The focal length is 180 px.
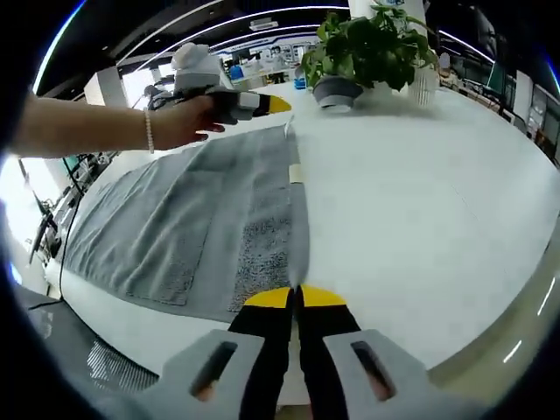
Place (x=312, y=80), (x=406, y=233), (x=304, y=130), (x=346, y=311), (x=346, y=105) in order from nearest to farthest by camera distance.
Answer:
(x=346, y=311) < (x=406, y=233) < (x=304, y=130) < (x=346, y=105) < (x=312, y=80)

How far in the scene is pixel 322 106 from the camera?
1.270 ft

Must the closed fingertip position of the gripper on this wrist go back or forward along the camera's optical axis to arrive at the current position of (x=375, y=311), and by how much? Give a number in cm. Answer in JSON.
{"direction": "back", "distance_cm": 2.9}

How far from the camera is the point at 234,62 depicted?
4.38 meters

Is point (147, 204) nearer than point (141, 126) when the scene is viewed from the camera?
No

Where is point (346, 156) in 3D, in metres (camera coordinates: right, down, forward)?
(0.077, -0.065, 0.234)

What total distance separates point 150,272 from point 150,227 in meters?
0.07

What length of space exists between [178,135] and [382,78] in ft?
1.39

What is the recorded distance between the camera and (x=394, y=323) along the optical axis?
3.50 inches

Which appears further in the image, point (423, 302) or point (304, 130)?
point (304, 130)

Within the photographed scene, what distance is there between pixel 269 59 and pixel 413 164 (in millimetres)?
3447

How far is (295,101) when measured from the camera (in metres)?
0.50

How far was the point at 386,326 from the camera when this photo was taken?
0.291 ft

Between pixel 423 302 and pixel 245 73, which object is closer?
pixel 423 302

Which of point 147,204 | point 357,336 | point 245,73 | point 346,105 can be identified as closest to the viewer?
point 357,336

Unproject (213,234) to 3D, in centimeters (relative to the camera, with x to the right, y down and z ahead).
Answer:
(-7.4, 3.0, 17.1)

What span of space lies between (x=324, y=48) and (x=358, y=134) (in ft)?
1.04

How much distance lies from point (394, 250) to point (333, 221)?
59 millimetres

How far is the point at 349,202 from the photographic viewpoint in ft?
0.57

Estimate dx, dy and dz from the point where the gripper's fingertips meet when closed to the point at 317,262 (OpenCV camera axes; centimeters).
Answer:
(1.0, -1.1, 0.7)

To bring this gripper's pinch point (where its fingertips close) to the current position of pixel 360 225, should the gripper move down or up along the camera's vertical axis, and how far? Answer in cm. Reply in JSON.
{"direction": "up", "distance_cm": 3.8}

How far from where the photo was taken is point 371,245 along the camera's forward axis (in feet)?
0.45

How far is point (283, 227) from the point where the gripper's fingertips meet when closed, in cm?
5.3

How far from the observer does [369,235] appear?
0.14 meters

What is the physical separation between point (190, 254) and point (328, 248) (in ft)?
0.42

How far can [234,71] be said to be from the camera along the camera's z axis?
2.66 meters

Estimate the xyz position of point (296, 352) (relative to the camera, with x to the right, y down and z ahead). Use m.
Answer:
(0.004, 0.092, 0.089)
